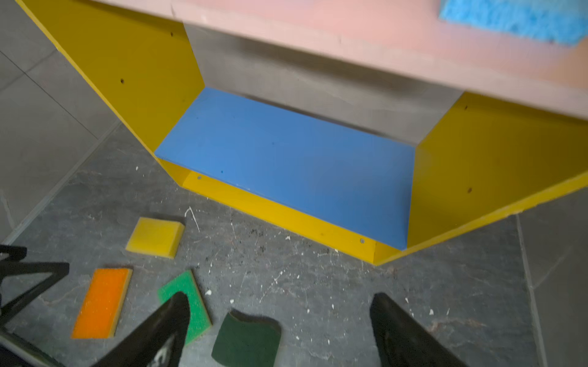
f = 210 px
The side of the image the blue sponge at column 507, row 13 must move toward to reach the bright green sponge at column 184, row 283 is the left.
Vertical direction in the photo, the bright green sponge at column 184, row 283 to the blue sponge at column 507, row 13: up.
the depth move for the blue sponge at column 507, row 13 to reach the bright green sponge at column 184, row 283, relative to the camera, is farther
